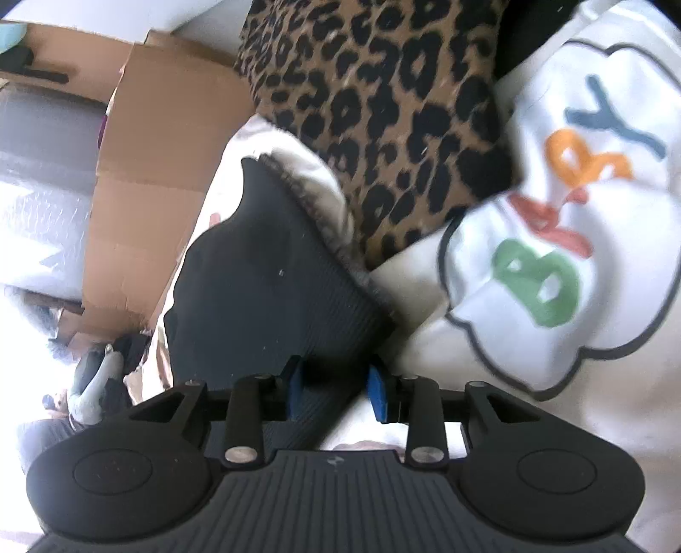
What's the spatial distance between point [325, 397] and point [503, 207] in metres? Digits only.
0.114
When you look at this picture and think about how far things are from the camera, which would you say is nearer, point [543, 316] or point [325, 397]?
point [543, 316]
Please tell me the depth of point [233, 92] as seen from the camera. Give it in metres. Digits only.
0.344
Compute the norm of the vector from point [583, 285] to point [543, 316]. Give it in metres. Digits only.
0.020
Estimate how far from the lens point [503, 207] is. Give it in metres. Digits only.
0.117
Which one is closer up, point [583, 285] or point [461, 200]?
point [583, 285]
